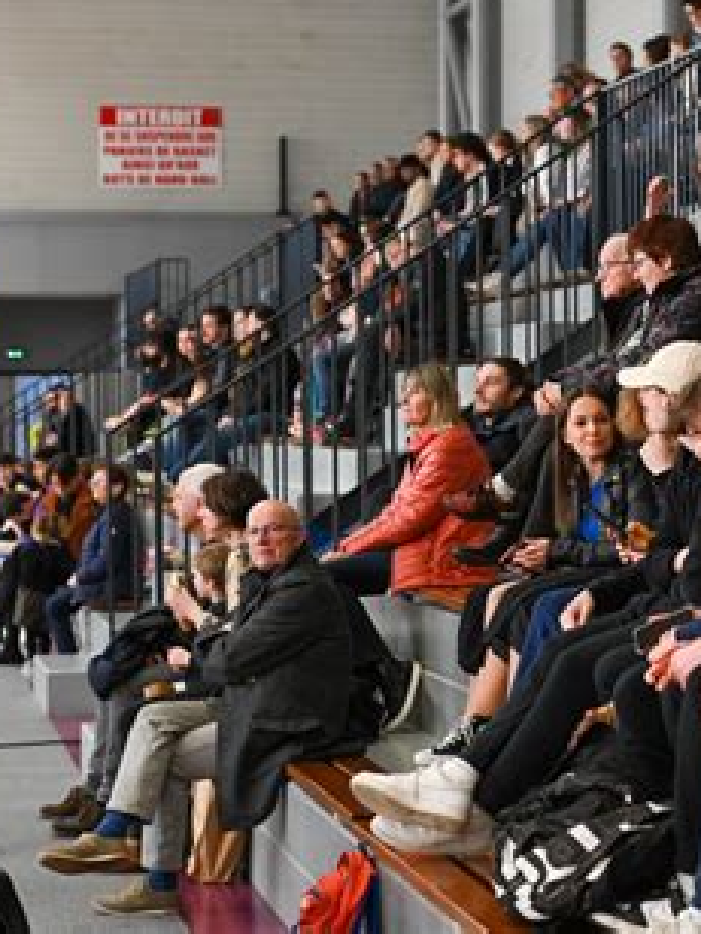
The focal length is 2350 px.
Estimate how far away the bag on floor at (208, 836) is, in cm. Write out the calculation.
Edge pixels: (211, 779), (202, 884)
Real span ≈ 32.8 cm
Span in pixels = √((211 - 202)² + (884 - 779)²) = 105 px
Depth = focal length · real span / span in pixels = 2350 · 32.8 / 105 = 734.1 cm
